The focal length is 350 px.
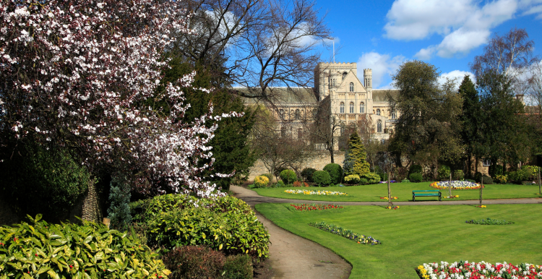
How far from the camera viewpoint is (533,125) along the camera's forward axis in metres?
33.3

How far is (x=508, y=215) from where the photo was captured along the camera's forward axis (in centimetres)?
1395

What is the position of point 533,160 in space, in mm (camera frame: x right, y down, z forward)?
(26243, 2130, 35250)

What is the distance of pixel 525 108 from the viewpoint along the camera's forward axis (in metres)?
36.9

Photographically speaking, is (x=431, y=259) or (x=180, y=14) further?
(x=180, y=14)

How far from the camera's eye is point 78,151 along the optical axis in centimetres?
600

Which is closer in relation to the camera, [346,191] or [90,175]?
[90,175]

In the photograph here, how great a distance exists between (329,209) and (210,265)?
10.3 metres

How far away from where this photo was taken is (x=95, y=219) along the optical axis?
11.1 m

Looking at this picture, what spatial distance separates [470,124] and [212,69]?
25984mm

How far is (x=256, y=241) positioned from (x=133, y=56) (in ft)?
13.4

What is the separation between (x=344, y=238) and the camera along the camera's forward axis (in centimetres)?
990

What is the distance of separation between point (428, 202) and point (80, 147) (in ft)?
58.8

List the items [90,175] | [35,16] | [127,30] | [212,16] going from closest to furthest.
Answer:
[35,16], [127,30], [90,175], [212,16]

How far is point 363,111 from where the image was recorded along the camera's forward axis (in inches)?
2766

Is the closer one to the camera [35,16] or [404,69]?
[35,16]

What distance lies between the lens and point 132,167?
6660mm

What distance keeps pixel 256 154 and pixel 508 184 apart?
2479cm

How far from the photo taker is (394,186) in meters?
28.8

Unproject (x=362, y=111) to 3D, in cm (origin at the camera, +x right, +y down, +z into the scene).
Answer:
(1822, -554, 7031)

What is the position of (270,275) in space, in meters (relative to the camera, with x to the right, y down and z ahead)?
(-0.01, 2.58, 6.73)

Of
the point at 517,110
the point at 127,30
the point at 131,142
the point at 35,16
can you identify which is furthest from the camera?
the point at 517,110

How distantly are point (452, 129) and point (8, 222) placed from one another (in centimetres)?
3331
